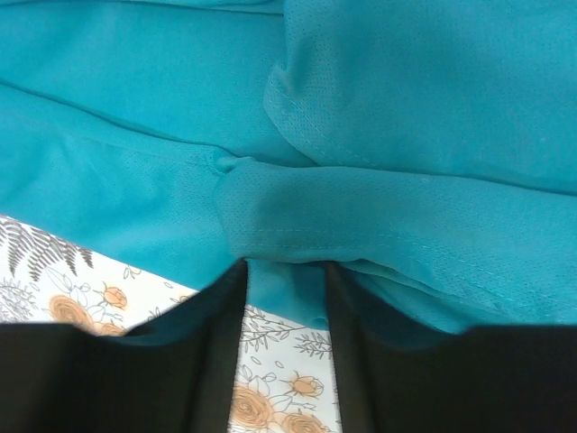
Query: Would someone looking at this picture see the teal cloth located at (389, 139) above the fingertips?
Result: yes
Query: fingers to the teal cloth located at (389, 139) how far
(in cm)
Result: 6.6 cm
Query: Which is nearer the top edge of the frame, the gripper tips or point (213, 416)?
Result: the gripper tips
